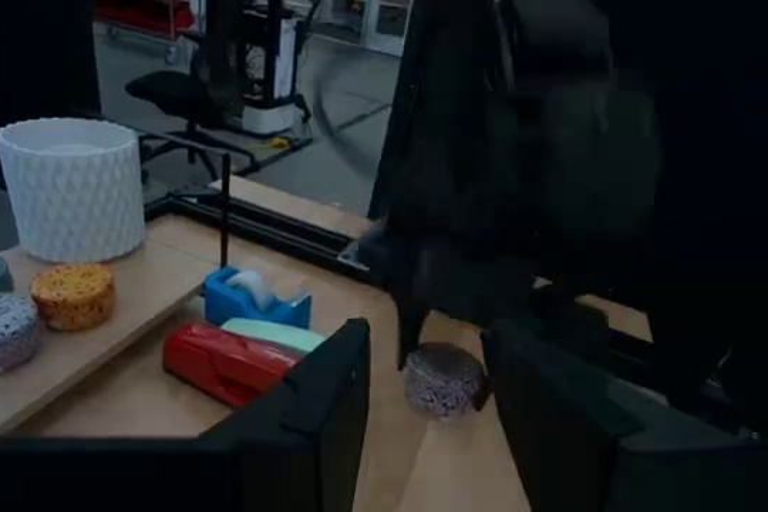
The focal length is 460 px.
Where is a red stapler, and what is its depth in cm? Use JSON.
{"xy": [231, 364], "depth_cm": 39.9}
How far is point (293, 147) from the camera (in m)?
3.205
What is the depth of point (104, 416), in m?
0.383
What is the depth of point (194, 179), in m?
2.520
